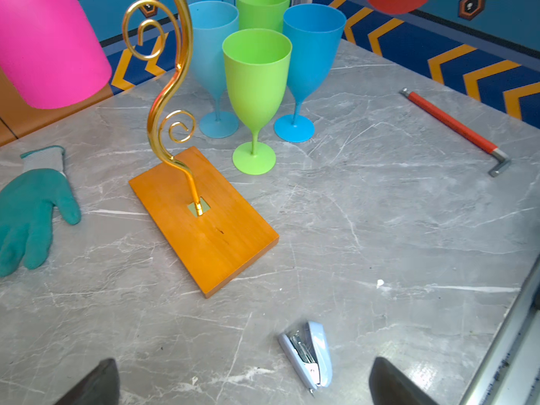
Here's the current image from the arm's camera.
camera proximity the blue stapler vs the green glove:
the blue stapler
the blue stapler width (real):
4.0 cm
